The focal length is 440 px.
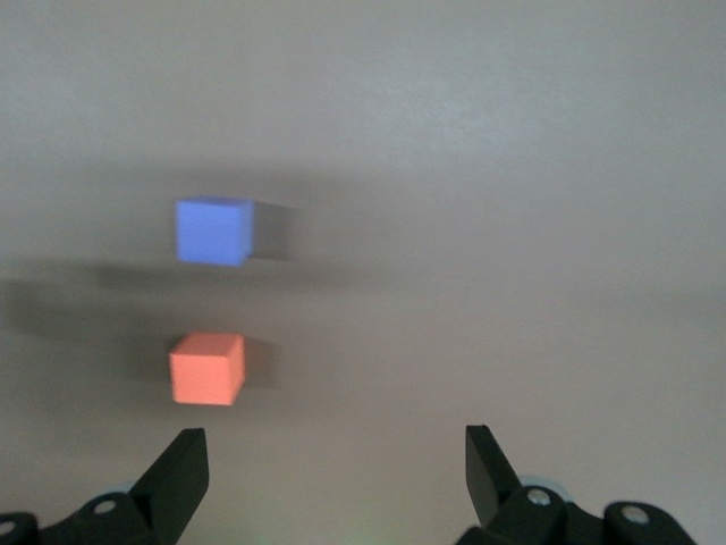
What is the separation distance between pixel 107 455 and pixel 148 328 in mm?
205

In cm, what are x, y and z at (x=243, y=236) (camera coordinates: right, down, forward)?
(-12.8, -3.9, 46.0)

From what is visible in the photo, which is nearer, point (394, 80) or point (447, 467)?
point (394, 80)

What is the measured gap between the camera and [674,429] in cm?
56.8

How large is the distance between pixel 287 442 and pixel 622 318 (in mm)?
447

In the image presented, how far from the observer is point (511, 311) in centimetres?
52.1

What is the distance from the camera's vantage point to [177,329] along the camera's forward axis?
530mm

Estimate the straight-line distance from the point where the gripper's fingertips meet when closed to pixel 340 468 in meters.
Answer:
0.471

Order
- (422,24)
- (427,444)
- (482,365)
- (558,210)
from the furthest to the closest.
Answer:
(427,444) → (482,365) → (558,210) → (422,24)

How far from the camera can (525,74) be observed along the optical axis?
445mm

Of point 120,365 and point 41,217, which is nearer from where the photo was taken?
point 41,217

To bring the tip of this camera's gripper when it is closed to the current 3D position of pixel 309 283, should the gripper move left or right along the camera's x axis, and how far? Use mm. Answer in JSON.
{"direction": "left", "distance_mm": 55}

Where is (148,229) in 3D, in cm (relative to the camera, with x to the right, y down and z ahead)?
(-24.6, -5.0, 49.4)

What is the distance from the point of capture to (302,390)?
0.554 metres

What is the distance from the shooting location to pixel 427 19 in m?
0.430

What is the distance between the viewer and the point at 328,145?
1.530 ft

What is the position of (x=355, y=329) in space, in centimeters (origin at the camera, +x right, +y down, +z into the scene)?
(-1.2, 6.7, 52.9)

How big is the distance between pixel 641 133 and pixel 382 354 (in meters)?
0.375

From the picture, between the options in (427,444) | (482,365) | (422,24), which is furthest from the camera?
(427,444)

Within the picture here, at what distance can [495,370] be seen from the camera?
544 mm

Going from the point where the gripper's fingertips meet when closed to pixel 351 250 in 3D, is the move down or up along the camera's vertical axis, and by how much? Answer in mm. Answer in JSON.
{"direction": "up", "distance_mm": 87}

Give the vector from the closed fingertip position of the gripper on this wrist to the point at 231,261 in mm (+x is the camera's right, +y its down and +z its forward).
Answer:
(-124, -72, 279)

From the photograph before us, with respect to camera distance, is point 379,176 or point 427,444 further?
point 427,444

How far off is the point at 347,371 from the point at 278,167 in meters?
0.257

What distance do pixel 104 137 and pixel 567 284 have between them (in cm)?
54.0

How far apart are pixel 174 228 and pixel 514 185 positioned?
1.251 feet

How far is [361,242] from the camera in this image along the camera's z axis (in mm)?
497
